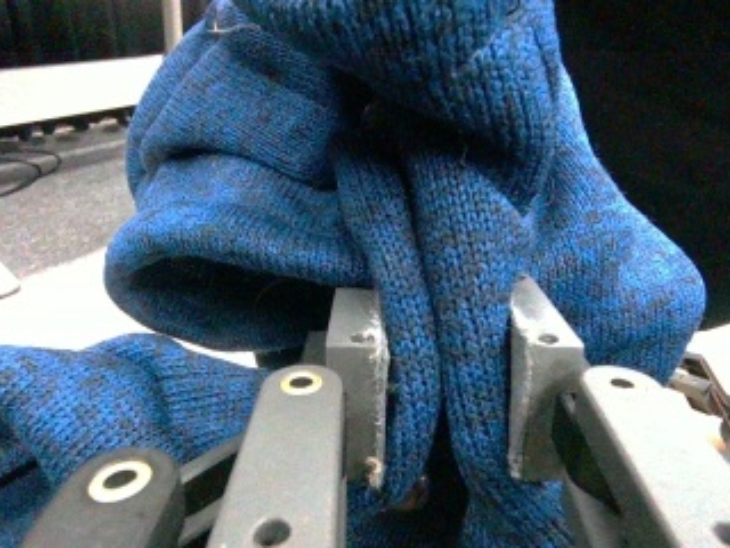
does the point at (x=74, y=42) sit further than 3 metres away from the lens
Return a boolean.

false

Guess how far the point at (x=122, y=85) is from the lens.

approximately 1.87 metres

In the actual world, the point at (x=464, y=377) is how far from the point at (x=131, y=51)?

approximately 2.13 metres

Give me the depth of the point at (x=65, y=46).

approximately 1.68 metres

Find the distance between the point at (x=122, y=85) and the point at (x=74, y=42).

approximately 0.21 metres

